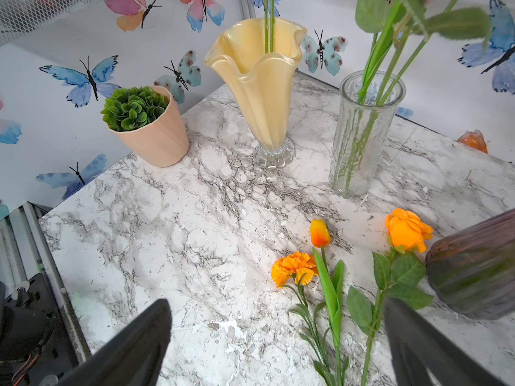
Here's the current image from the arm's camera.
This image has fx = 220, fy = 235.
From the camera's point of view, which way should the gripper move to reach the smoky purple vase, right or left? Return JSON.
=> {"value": "right"}
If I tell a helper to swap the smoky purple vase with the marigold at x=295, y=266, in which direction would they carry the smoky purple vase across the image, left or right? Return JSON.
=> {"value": "left"}
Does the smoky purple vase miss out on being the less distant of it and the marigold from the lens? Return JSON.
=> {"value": "no"}
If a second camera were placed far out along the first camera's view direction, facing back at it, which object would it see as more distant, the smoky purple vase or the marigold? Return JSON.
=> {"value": "the smoky purple vase"}
